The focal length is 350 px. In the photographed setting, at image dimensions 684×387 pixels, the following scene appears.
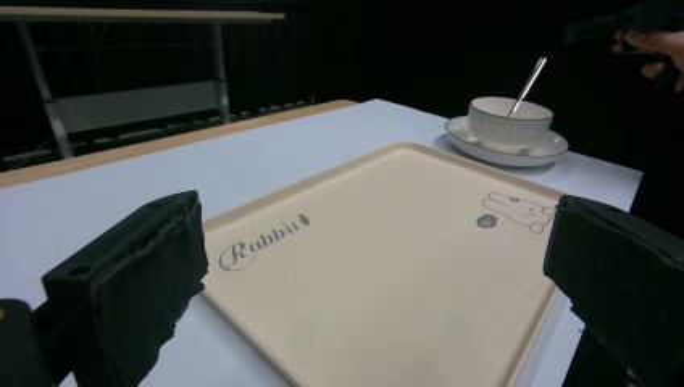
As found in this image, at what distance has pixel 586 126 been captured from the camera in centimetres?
69.0

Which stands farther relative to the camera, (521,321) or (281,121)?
(281,121)

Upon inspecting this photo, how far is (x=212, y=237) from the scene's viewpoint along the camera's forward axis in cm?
31.7

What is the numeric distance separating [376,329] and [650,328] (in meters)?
0.191

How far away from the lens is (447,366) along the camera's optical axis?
0.714 feet

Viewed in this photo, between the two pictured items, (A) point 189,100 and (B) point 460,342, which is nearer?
(B) point 460,342

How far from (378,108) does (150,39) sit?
1.685m

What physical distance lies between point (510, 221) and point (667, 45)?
31.3 centimetres

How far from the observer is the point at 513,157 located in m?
0.468

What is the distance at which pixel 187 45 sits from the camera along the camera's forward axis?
78.44 inches

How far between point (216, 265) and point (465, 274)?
20.6cm

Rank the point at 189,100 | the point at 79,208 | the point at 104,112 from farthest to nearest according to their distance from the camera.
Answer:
the point at 189,100
the point at 104,112
the point at 79,208

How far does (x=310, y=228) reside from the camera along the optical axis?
340 millimetres

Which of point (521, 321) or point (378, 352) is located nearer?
point (378, 352)

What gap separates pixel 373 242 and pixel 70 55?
1.981 metres

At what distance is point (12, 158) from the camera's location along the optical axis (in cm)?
169.8

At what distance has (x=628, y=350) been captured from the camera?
0.068 metres

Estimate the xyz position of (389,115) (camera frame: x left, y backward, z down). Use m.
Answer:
(-0.095, -0.706, -0.158)

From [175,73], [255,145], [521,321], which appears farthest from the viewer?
[175,73]

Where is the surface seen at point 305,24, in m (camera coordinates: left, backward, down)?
(0.256, -2.450, -1.186)

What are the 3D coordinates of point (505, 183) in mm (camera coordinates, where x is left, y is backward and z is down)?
(-211, -451, -14)

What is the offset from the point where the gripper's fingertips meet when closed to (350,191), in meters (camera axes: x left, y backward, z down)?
(-0.001, -0.296, -0.011)

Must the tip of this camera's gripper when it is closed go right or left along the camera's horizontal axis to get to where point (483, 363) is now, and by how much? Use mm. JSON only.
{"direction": "right", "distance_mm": 80}

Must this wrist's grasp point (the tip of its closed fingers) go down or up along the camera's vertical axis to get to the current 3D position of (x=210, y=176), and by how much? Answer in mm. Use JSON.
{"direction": "up", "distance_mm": 29}

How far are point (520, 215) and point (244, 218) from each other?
0.968ft

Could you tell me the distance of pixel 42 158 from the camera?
5.738ft

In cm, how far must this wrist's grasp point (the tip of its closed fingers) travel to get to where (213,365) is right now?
16.2
